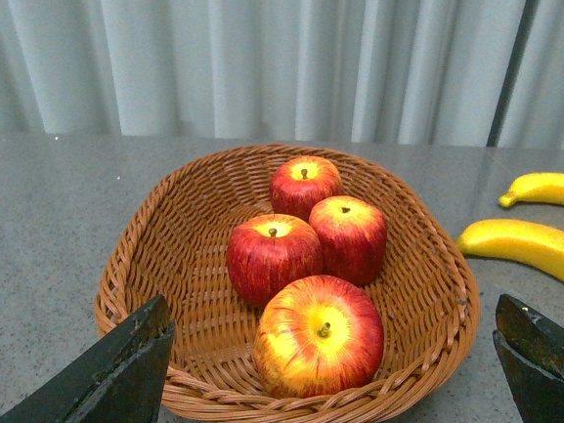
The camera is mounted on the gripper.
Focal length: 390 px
The estimated depth of point (30, 91) from the camera is 69.9 cm.
From the camera's viewpoint, the closer of point (547, 419) and point (168, 395) is point (547, 419).
Looking through the camera, point (189, 260) is about 34.5 cm away.
The estimated distance from point (45, 15) to point (189, 260) is 52.0 cm.
Comparing point (496, 244) and point (30, 101), the smaller distance from the camera belongs to point (496, 244).
The picture puts point (45, 15) at a depth of 61.0 cm.
The vector from point (30, 101) to point (168, 395) has a length of 72.8 cm.
A string stretched from point (547, 419) to point (496, 244) would measure 32.6 cm.
